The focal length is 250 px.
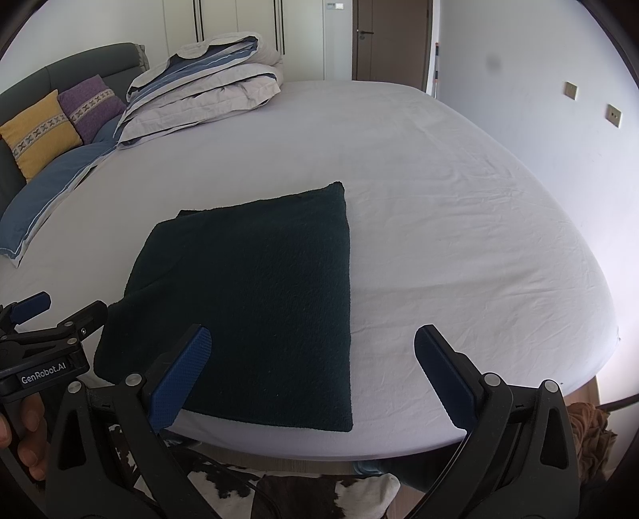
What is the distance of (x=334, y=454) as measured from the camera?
159mm

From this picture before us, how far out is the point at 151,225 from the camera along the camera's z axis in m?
0.364

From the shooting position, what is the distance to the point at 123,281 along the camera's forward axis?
11.05 inches

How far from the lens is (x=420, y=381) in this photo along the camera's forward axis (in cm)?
20.8

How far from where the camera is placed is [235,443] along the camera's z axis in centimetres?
16.2

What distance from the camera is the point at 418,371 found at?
0.709 ft

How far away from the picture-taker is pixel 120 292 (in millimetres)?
266
